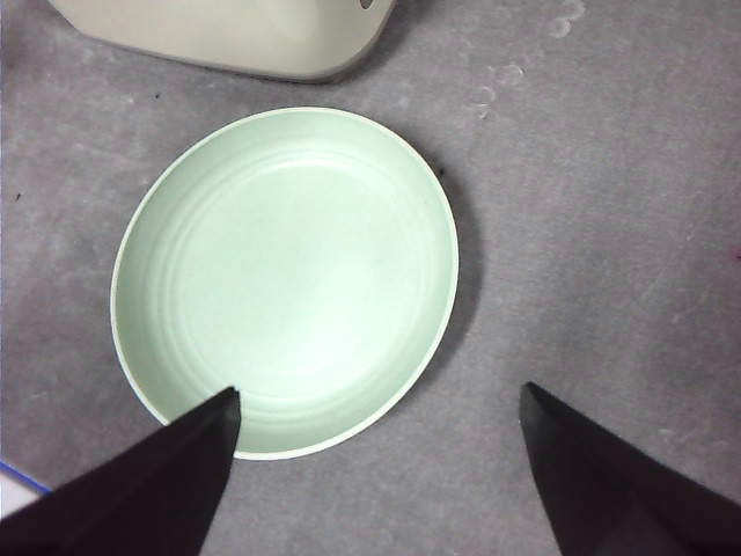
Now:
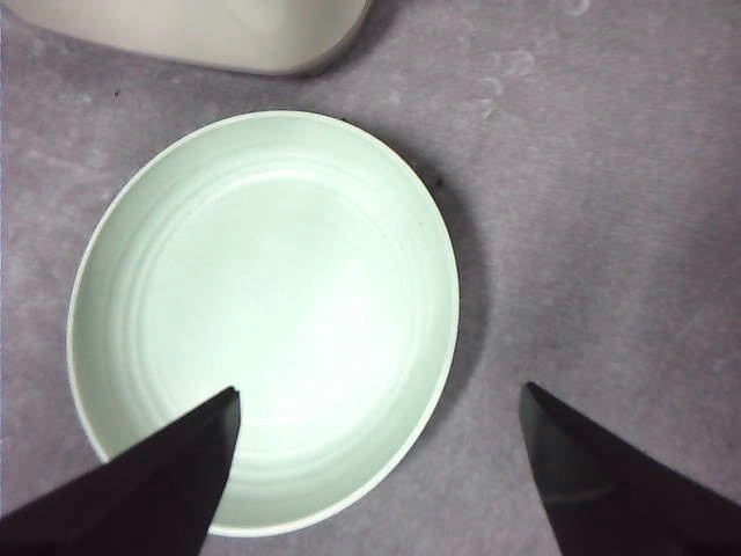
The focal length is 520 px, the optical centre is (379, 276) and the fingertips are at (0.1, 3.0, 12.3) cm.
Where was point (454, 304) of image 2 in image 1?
[454, 268]
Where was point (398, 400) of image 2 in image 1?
[404, 349]
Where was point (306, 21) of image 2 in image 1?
[332, 32]
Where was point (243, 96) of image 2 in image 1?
[271, 99]
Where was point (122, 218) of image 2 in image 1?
[160, 200]
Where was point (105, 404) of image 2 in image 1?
[144, 360]
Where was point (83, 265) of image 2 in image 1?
[124, 244]
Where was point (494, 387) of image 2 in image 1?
[487, 340]
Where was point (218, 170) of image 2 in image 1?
[248, 159]
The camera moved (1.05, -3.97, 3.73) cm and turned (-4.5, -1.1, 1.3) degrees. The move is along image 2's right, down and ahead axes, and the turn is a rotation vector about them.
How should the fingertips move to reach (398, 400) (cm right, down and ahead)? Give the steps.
Same point in image 1: (404, 349)
Lens distortion: small
Without the rotation = (404, 349) rotated by (4.5, 1.1, -1.3) degrees = (415, 307)
Disparity in y = 307 - 400 = -93 px
Pixels from centre = 307 - 276 = 31 px
Depth = (focal length * move down - pixels from centre * move ahead) / disparity = (520 * (-3.97) - 31 * 3.73) / (-93) = (-2064.4 - 115.63) / (-93) = -2180.03 / (-93) = 23.4 cm
Right of the camera = (x - centre x) * depth / focal length = (398 - 379) * 23.4 / 520 = 0.9 cm
Down from the camera = (y - centre y) * depth / focal length = (400 - 276) * 23.4 / 520 = 5.6 cm
From the fingertips = (right, down, depth) - fingertips = (0.9, 5.6, 23.4) - (0.1, 3.0, 12.3) = (0.8, 2.6, 11.1) cm
Between the fingers? no
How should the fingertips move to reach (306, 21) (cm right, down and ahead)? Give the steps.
Same point in image 1: (332, 32)
Lens distortion: small
Without the rotation = (332, 32) rotated by (4.5, 1.1, -1.3) degrees = (334, -18)
Disparity in y = -18 - 21 = -39 px
Pixels from centre = -18 - 276 = -294 px
Depth = (focal length * move down - pixels from centre * move ahead) / disparity = (520 * (-3.97) - (-294) * 3.73) / (-39) = (-2064.4 - (-1096.62)) / (-39) = -967.78 / (-39) = 24.8 cm
Right of the camera = (x - centre x) * depth / focal length = (306 - 379) * 24.8 / 520 = -3.5 cm
Down from the camera = (y - centre y) * depth / focal length = (21 - 276) * 24.8 / 520 = -12.2 cm
From the fingertips = (right, down, depth) - fingertips = (-3.5, -12.2, 24.8) - (0.1, 3.0, 12.3) = (-3.6, -15.2, 12.5) cm
Between the fingers? no
